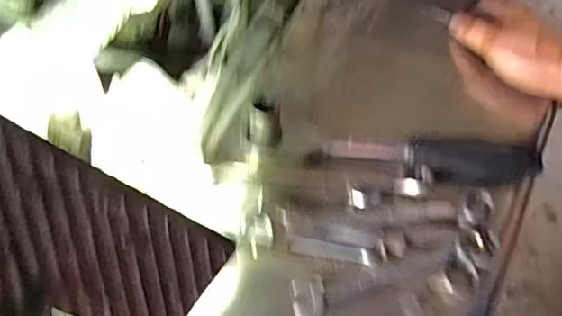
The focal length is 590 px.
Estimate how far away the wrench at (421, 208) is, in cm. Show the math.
Edge pixels: (347, 207), (493, 211)
True size across the view ≈ 11.7 cm
Size in the image = √((493 - 347)² + (211 - 207)²) = 146 px
Distance from the camera = focal length × true size / size in the image = 590 × 11.7 / 146 = 47.3 cm
